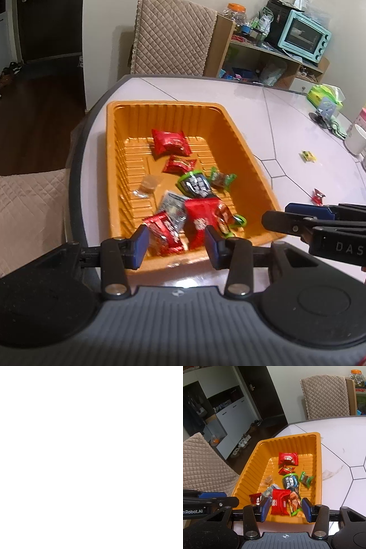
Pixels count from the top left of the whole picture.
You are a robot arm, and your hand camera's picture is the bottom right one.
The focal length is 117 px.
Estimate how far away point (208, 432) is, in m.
1.778
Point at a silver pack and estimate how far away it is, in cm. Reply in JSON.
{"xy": [269, 491], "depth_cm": 29.7}
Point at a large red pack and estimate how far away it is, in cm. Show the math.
Position in the image: (288, 458)
Edge pixels: (278, 458), (298, 459)
Apparent size = √((298 - 278)² + (459 - 458)²) = 20 px
True size ≈ 6.3 cm
Depth = focal length × true size / apparent size = 117 × 6.3 / 20 = 36.9 cm
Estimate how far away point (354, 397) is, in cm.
70.1
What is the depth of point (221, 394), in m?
1.789
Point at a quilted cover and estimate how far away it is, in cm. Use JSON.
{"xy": [197, 464], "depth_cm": 65.8}
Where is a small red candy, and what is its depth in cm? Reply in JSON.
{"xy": [287, 469], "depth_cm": 33.6}
